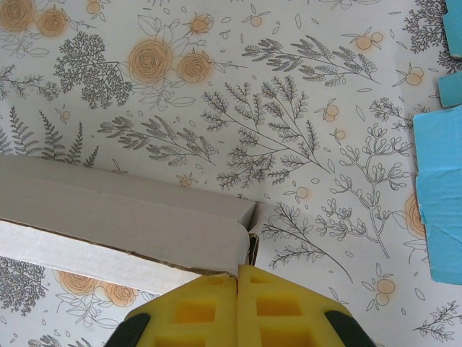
1. what correction lines the end effector up with the blue cardboard @ (437, 129)? horizontal and vertical
Give it in m. Answer in a sentence.
You point straight at the blue cardboard @ (437, 129) after moving 0.146 m to the right and 0.016 m up.
2. How far in front of the end effector tip, along its axis, is the blue cardboard @ (437, 129), in m? Answer in a sentence.
The approach-axis offset between the TCP and the blue cardboard @ (437, 129) is 0.123 m.
3. From the fingertips, how far forward (along the gripper axis) is the box @ (148, 235), in m? Answer in a sentence.
In the pointing direction, the distance still to close between the jaws and the box @ (148, 235) is 0.011 m.
4. Give the two-axis move, ignoring depth, that centers the gripper on the box @ (148, 235). Give it in m. Answer in a sentence.
The sideways and vertical offset from the gripper's axis to the box @ (148, 235) is 0.031 m to the left and 0.010 m up.
